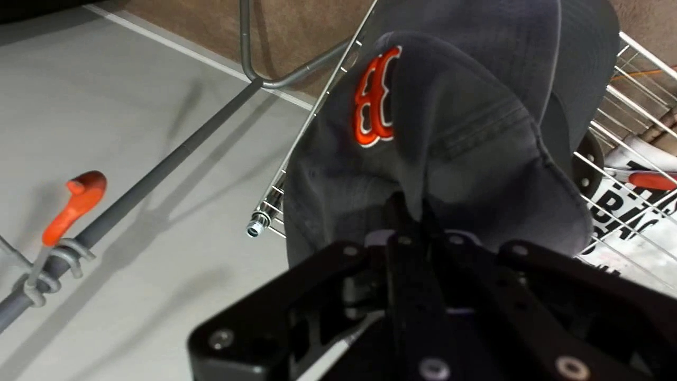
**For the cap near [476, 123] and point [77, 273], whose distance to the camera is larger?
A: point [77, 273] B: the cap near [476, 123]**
A

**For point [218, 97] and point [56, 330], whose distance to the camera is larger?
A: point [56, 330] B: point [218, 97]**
B

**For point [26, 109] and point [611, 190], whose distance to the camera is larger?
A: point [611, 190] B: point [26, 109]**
B

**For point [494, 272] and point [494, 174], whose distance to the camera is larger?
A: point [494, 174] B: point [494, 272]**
A

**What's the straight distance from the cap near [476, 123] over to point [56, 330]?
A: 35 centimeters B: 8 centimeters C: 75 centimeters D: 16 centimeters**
C

